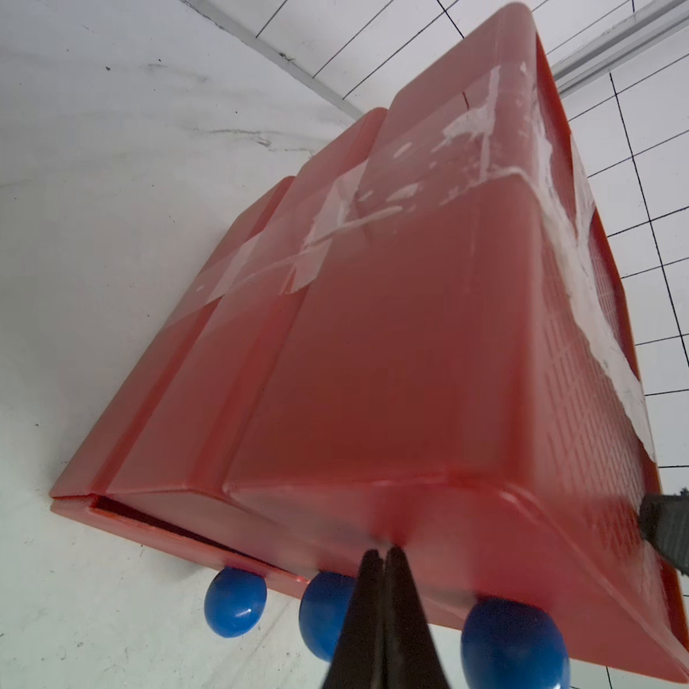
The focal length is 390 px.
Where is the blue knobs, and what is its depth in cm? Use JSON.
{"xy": [236, 603], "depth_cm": 19.4}
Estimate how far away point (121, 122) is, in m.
0.25
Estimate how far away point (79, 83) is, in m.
0.23
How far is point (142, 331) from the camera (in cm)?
23.0
